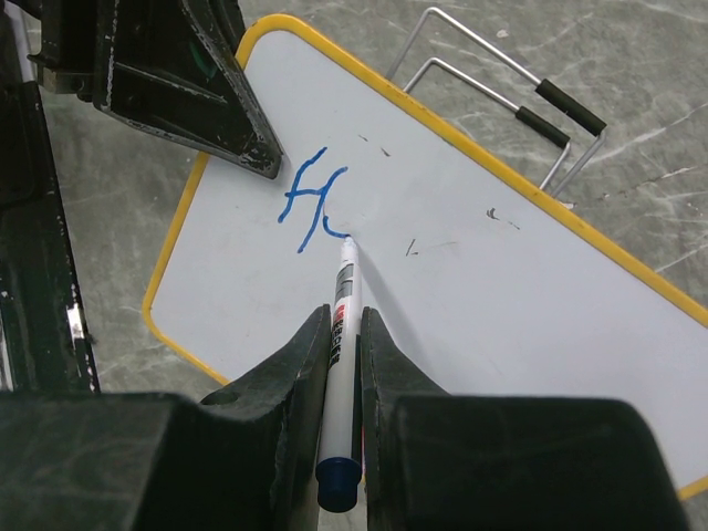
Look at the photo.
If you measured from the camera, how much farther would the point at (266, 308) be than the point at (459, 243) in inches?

1.6

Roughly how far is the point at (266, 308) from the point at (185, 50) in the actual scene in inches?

5.0

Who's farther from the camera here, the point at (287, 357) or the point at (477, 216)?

point at (477, 216)

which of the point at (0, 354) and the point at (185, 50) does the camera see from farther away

point at (0, 354)

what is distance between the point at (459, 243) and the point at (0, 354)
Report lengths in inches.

15.2

